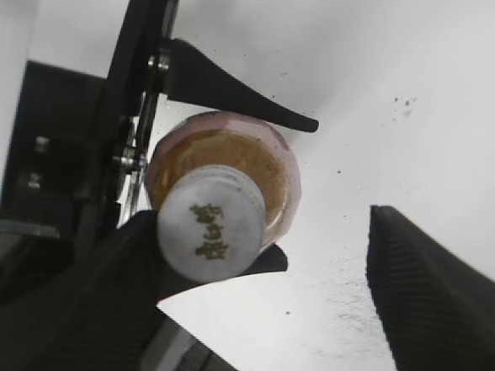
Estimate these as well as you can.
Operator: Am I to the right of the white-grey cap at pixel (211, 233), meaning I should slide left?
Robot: yes
